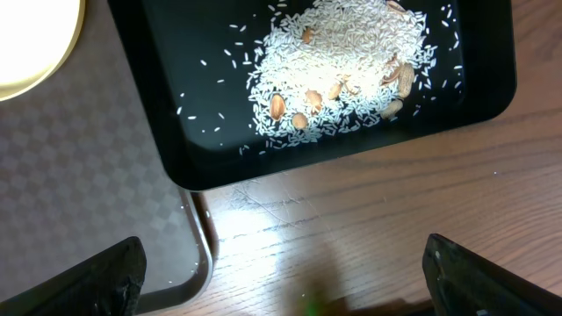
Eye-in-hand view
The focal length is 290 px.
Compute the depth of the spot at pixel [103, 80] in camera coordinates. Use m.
Around 0.237 m.
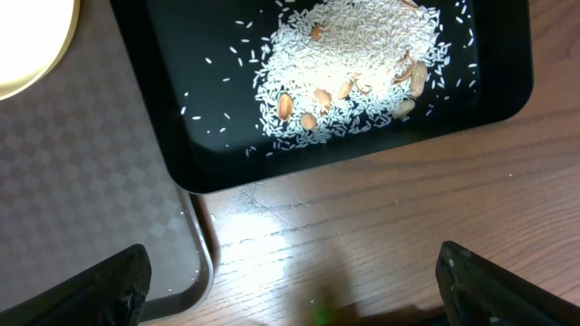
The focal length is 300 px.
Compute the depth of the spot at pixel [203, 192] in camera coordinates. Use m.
Around 0.215 m.
